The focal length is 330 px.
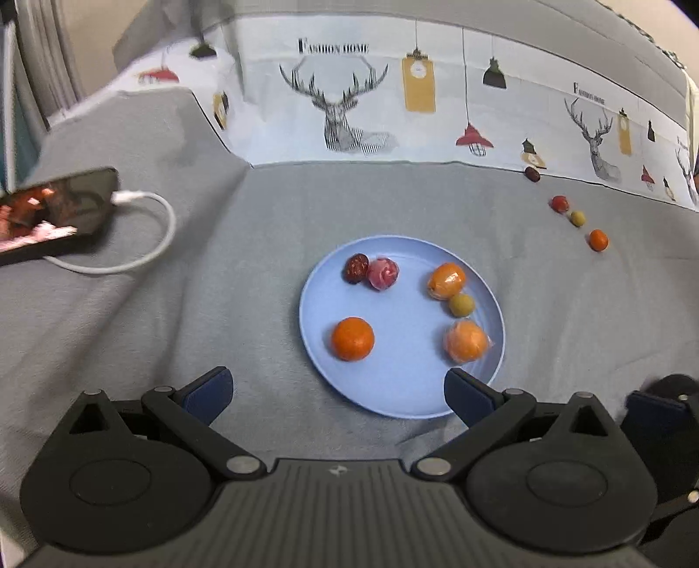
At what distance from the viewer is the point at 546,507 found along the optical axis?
0.132ft

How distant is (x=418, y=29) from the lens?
45.1cm

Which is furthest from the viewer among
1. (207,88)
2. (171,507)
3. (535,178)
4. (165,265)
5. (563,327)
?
(535,178)

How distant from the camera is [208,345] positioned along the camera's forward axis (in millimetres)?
277

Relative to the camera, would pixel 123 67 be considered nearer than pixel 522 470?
No

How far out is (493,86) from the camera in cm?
51.0

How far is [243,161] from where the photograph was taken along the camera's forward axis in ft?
1.468

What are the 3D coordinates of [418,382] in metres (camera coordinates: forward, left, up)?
(0.283, -0.072, -0.083)

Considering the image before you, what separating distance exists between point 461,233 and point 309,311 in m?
0.238

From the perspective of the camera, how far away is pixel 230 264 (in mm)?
340

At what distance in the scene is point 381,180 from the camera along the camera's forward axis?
1.516 ft

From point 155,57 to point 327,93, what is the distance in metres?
0.316

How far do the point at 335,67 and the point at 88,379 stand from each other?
58.4 cm

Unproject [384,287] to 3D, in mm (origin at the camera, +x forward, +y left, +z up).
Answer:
(332, -45, 4)

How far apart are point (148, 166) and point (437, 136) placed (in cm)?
49.0

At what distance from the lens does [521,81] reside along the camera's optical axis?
0.503 metres

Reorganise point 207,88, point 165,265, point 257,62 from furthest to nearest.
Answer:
point 257,62 > point 207,88 > point 165,265

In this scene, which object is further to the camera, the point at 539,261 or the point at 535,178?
the point at 535,178

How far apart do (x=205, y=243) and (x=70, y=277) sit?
0.615 feet

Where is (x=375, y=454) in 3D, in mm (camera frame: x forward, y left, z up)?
(240, -28, -133)

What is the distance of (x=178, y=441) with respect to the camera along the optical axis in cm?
6.7

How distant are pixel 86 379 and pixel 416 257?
0.334 m
